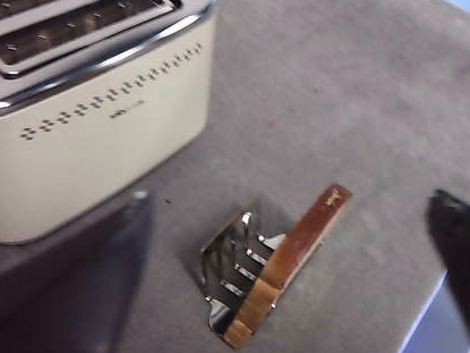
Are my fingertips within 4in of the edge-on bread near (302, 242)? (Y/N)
N.
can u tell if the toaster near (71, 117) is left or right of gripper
The toaster near (71, 117)? left.
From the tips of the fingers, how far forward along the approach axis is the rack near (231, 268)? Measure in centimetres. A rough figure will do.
The rack near (231, 268) is 28cm ahead.
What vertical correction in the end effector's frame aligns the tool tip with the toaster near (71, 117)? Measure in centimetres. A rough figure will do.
In the gripper's frame, the vertical correction needed to align with the toaster near (71, 117) is 7cm down.
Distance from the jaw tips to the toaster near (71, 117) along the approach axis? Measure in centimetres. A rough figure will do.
24cm or so.
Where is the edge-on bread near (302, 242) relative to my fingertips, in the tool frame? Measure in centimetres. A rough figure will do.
Go 1cm to the right, 14cm down and 18cm forward.
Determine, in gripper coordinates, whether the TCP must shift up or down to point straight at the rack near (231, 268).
In the gripper's own frame, the vertical direction toward the rack near (231, 268) is down.
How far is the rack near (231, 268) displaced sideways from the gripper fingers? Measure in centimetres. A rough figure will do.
From here, 6cm to the left.
